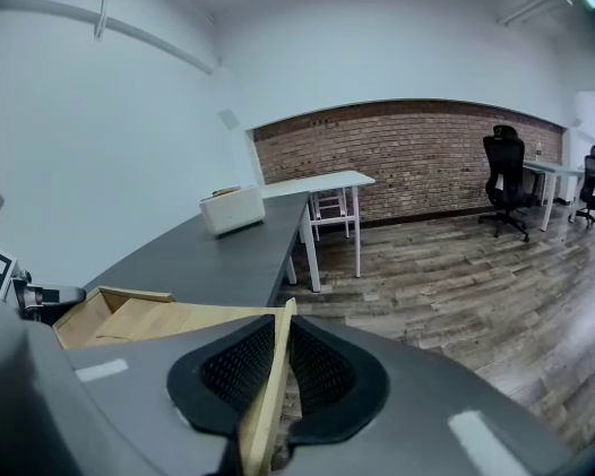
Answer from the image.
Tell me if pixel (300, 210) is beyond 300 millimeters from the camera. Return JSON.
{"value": true}
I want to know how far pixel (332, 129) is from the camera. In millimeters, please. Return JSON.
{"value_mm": 1668}
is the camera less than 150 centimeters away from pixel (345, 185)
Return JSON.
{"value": true}
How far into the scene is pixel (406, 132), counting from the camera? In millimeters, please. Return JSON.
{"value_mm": 1559}
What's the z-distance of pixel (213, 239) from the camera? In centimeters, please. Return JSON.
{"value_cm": 54.8}
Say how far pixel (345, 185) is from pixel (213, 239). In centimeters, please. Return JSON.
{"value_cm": 80.4}
